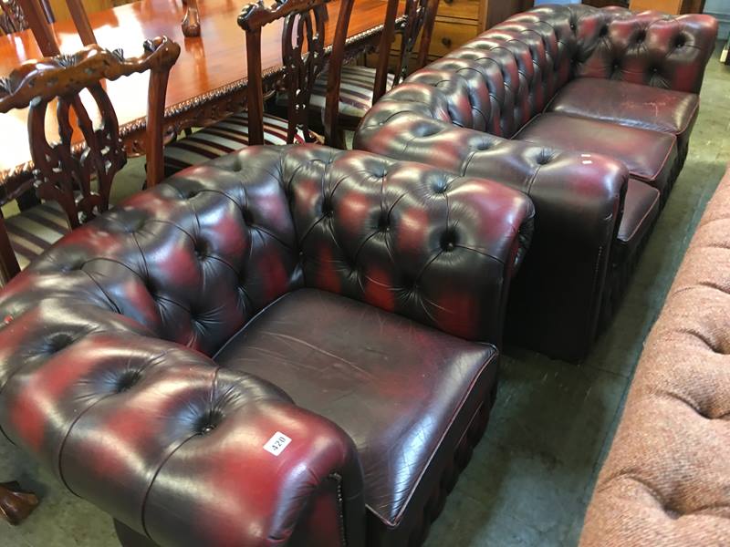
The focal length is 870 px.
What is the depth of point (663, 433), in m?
1.55
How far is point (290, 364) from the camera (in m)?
1.91
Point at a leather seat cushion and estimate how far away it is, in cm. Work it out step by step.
Location: (372, 387)
Endpoints: (263, 311), (454, 445)
Size in the image = √((454 - 263)² + (445 - 311)²) = 233 px
True size ≈ 50.5 cm
Depth = focal length · true size / size in the image = 870 · 50.5 / 233 = 188.6 cm
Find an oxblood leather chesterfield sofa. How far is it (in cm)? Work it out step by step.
Location: (560, 144)
Endpoints: (555, 355), (566, 7)
Size in the image = √((566 - 555)² + (355 - 7)²) = 348 px
True size ≈ 100.2 cm
Depth = focal length · true size / size in the image = 870 · 100.2 / 348 = 250.5 cm
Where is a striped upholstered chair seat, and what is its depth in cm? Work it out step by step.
Location: (225, 139)
Endpoints: (165, 156), (313, 132)
Size in the image = √((313 - 165)² + (156 - 132)²) = 150 px
True size ≈ 45.0 cm
Depth = focal length · true size / size in the image = 870 · 45.0 / 150 = 261.0 cm
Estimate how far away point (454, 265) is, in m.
1.91
